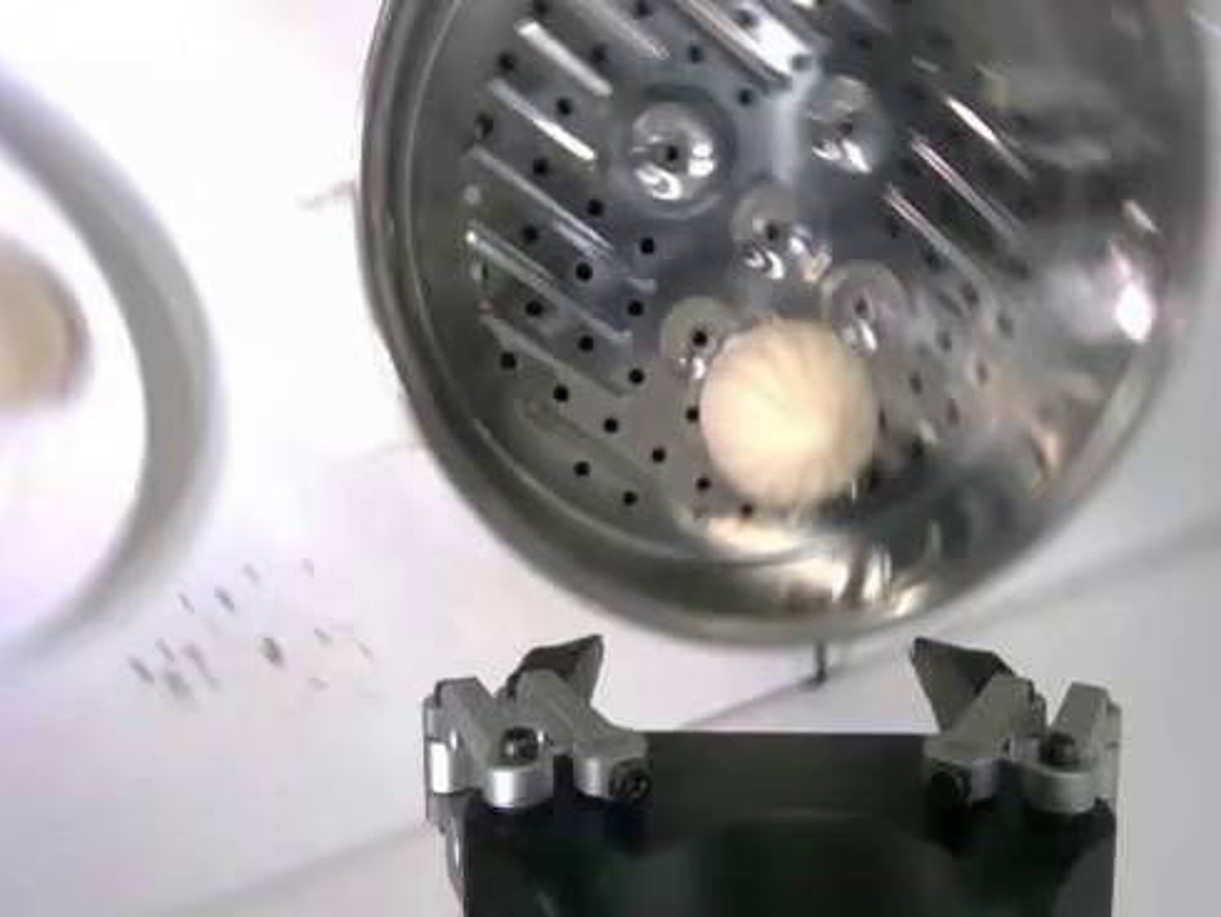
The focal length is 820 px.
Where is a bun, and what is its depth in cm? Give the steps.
Pixel: (783, 412)
Opposite edges: (745, 329), (831, 500)
Span in the image = √((831 − 745)² + (500 − 329)²) = 191 px
Real span ≈ 8.4 cm
Distance from the camera = focal length × real span ÷ span in the image = 820 × 8.4 ÷ 191 = 36.1 cm
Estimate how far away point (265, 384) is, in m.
0.442
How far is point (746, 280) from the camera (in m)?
0.375
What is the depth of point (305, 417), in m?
0.452
